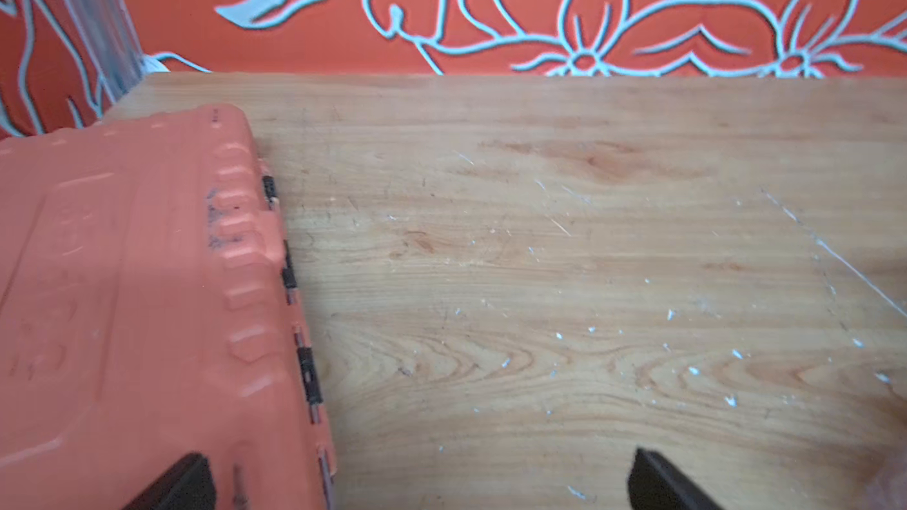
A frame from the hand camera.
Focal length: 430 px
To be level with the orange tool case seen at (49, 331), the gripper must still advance 6.2 centimeters.
